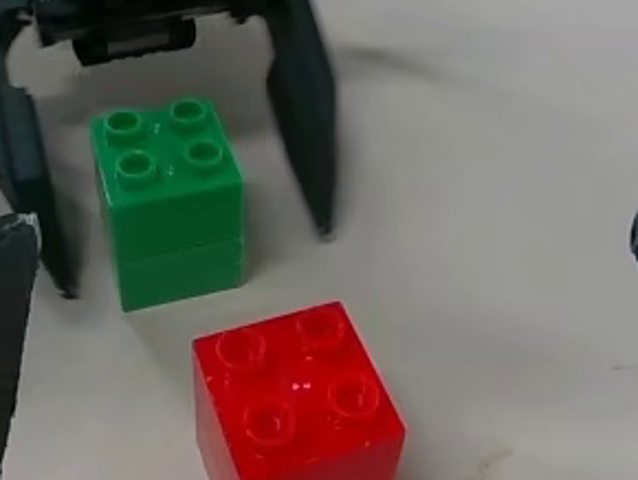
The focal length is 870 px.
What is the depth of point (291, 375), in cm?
15.3
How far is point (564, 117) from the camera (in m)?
0.267
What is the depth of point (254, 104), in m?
0.268
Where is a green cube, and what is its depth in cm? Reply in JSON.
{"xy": [170, 179], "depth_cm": 18.9}
